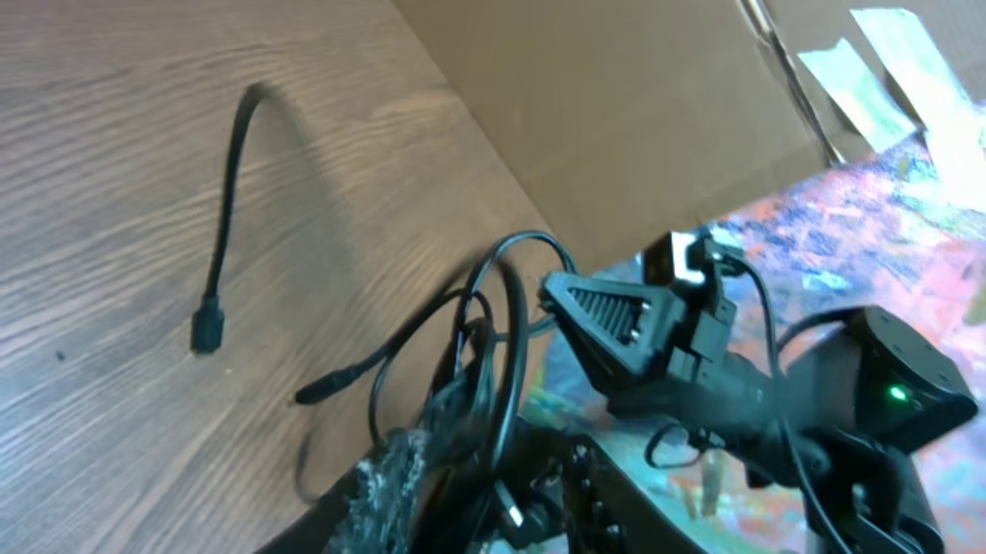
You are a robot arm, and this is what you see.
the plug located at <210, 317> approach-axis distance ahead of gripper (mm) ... 285
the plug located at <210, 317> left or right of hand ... left
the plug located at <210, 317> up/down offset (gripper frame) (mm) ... down by 139
